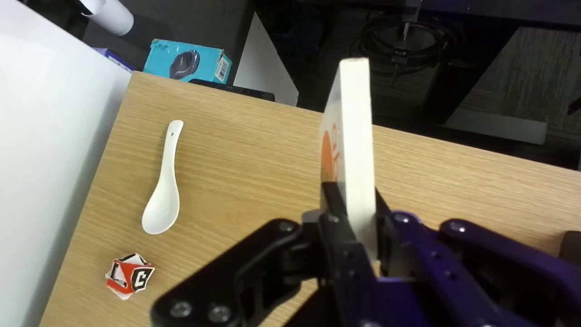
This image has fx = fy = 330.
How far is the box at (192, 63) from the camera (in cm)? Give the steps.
Real size: about 16.1 cm
Opposite edges: (148, 55), (229, 70)
Size in pixels = sqrt((229 - 148)^2 + (70 - 55)^2) = 82 px
Depth = focal length * real size / size in pixels = 330 * 16.1 / 82 = 64.8 cm
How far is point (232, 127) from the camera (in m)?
0.391
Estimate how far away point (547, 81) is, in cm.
107.8
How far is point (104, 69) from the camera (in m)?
0.467
